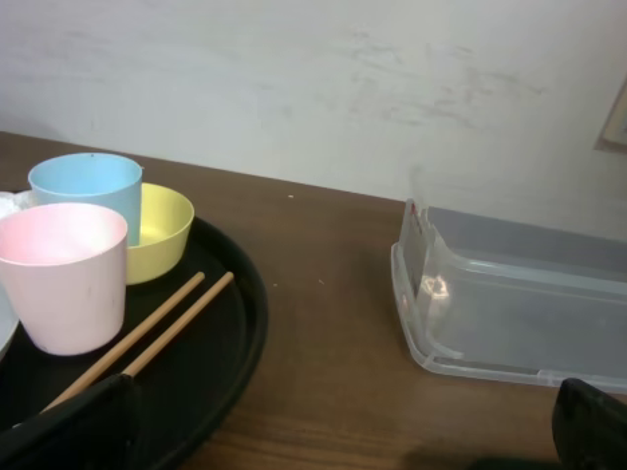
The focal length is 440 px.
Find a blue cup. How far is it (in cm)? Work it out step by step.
Pixel: (75, 178)
Opposite edges: (43, 162), (140, 207)
Span in the image = √((140 − 43)² + (207 − 162)²) = 107 px
Physical span ≈ 8.0 cm
Distance from the camera = focal length × physical span / span in the image = 440 × 8.0 / 107 = 32.9 cm
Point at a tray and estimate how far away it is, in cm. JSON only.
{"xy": [192, 382], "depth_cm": 28.9}
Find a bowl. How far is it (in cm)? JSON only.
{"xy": [168, 208], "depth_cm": 41.3}
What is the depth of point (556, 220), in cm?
48.0
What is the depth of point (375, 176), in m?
0.616
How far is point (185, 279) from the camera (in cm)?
38.2
